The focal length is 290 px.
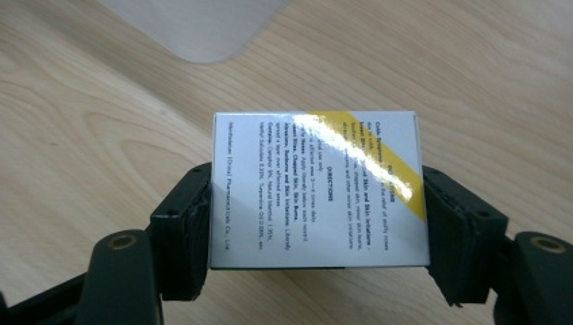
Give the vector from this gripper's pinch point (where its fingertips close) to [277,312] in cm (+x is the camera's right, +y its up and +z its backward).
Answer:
(-1.3, -6.2, -2.2)

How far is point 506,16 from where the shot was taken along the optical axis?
0.632 ft

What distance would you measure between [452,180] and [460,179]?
0.087 m

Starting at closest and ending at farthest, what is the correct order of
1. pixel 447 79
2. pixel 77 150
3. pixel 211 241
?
pixel 211 241, pixel 77 150, pixel 447 79

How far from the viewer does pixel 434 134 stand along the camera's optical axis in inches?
6.50

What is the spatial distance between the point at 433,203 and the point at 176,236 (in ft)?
0.219

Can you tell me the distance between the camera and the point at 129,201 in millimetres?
148

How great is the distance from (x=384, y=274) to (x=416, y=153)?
7.9 cm

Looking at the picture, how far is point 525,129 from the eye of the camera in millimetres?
168

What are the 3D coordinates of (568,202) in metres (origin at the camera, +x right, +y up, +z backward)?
(0.150, -0.021, -0.156)

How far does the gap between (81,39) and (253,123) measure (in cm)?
15.7

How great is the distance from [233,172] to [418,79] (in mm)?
141

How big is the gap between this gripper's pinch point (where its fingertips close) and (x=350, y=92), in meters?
0.081

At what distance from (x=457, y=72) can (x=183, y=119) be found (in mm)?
165

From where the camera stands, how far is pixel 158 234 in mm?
66

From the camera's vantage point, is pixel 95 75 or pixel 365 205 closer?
pixel 365 205

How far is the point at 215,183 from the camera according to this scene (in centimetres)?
8.6

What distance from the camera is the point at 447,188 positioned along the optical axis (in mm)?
79

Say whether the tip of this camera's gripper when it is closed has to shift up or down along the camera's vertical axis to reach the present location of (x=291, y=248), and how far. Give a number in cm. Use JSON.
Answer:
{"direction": "down", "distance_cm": 1.7}

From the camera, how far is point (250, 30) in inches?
7.15

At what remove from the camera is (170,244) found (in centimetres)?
6.7

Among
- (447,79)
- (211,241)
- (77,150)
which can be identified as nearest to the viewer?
(211,241)

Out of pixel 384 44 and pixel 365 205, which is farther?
pixel 384 44

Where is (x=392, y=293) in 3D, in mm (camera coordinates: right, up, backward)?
(51, -62, -139)

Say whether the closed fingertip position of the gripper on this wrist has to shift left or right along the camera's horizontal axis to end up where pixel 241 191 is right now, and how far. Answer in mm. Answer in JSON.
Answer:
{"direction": "left", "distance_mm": 22}

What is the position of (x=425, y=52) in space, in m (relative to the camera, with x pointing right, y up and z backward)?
(0.087, 0.068, -0.182)

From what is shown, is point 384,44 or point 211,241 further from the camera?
point 384,44
